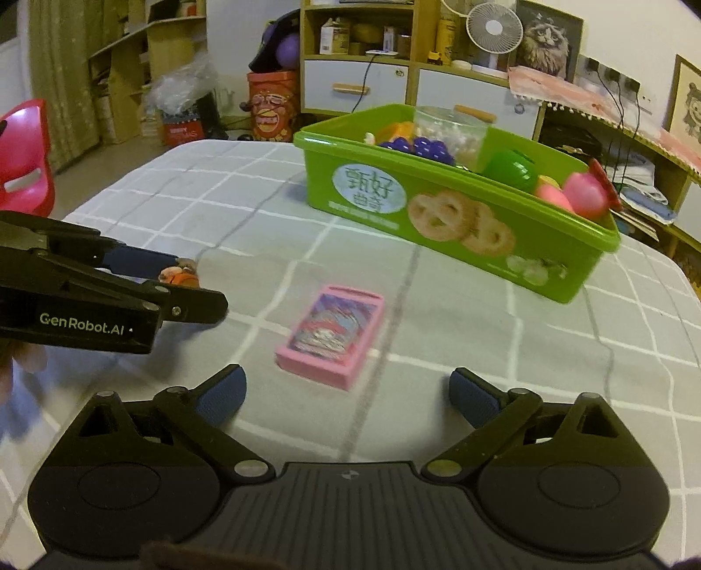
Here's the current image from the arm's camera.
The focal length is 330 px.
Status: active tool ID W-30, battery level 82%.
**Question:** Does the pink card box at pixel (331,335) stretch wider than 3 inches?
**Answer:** No.

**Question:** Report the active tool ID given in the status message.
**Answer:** The active tool ID is W-30.

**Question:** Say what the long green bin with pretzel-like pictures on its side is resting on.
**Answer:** A table covered with a checkered cloth

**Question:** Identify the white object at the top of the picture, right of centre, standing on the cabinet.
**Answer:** It is a small white electric fan.

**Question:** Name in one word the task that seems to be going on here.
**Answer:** Sorting

